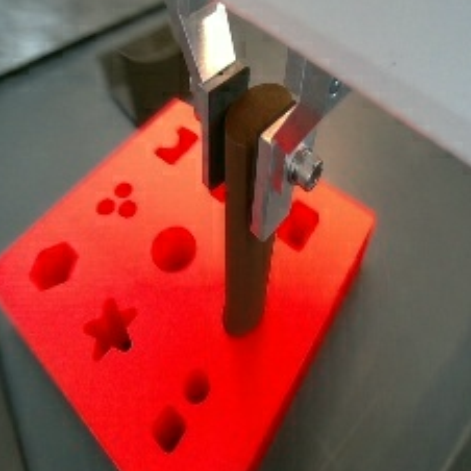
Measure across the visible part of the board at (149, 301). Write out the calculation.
Real span ≈ 23.6 cm
Endpoints: (27, 233), (296, 383)
Apparent span = √((296 - 27)² + (383 - 233)²) = 308 px
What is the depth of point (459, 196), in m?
0.343
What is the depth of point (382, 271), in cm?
30.3
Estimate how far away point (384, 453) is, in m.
0.230
